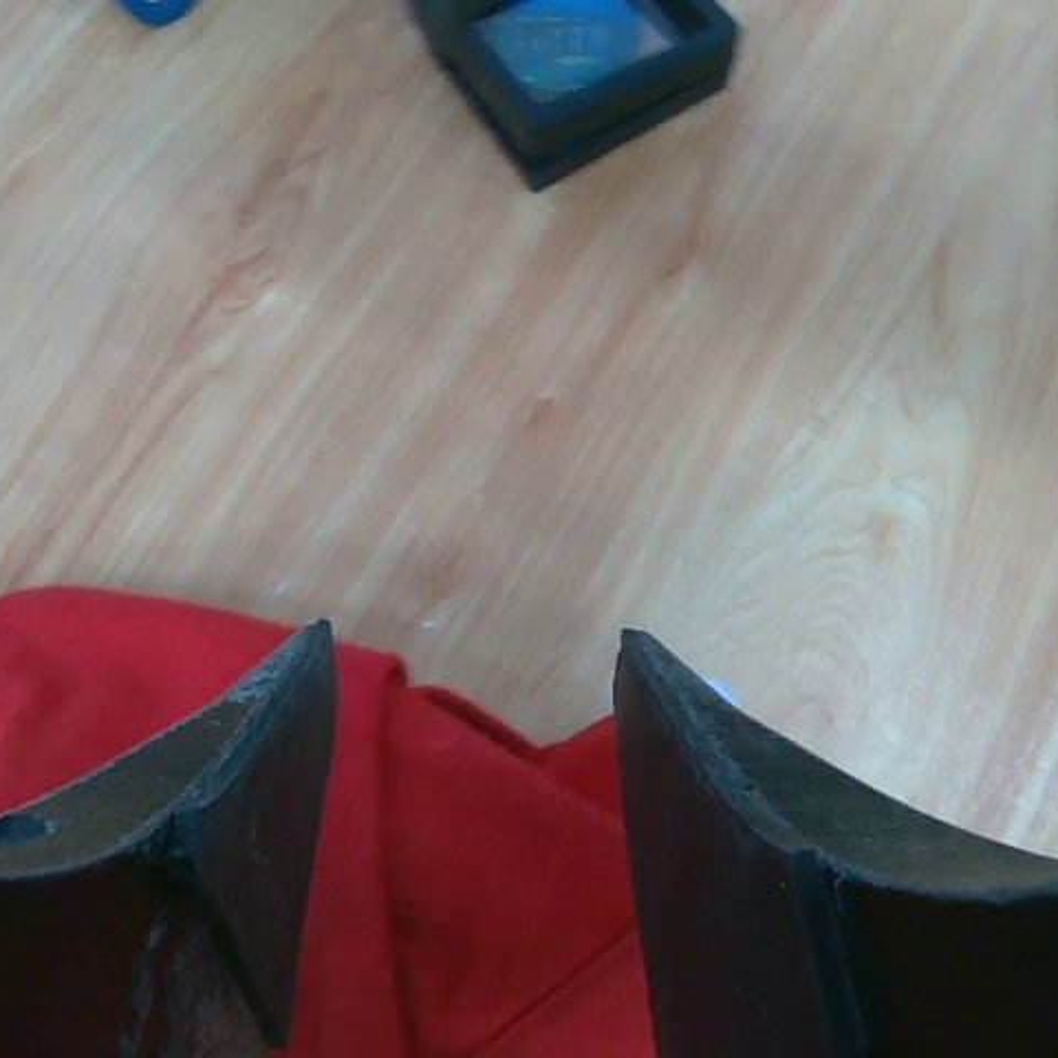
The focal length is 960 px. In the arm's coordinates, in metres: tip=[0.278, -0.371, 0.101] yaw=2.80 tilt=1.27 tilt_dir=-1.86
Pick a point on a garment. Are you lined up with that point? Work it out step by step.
Garment: at (470, 957)
Spot straight below the gripper: (535, 739)
Error right in the image ≈ -0.005 m
Error up in the image ≈ -0.045 m
Image right, in the arm's axes = (cos(yaw), sin(yaw)) = (cos(2.80), sin(2.80)) = (-0.942, 0.335)
Image up, in the arm's axes = (-sin(yaw), cos(yaw)) = (-0.335, -0.942)
Move = error right × image right + error up × image up = -0.005 × (-0.942, 0.335) + (-0.045) × (-0.335, -0.942) = (0.020, 0.041) m
New position = tip + move = (0.278, -0.371) + (0.020, 0.041) = (0.298, -0.330) m
Distance to move = √(0.020² + 0.041²) = 0.046 m
Lined up (within 0.02 m)? 0.046 ≥ 0.02, so no
